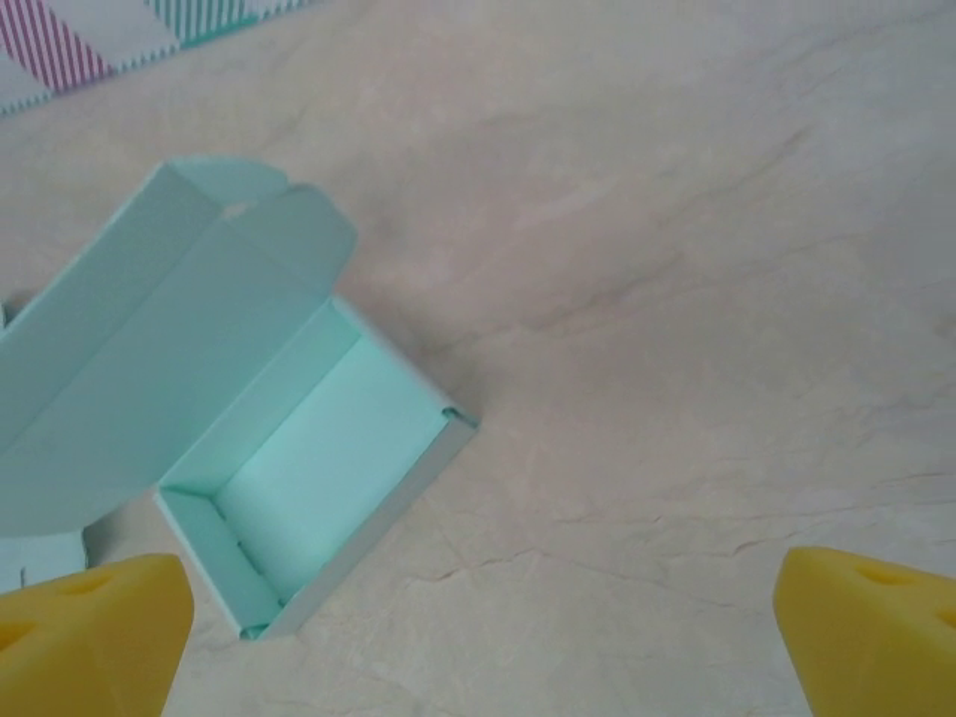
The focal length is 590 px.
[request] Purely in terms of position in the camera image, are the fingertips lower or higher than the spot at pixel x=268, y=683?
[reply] higher
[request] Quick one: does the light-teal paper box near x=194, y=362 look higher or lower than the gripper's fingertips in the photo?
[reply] higher
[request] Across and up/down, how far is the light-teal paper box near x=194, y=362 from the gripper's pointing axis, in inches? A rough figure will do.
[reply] left: 5 inches and down: 2 inches
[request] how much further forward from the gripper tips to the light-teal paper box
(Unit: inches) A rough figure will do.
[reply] approximately 7 inches
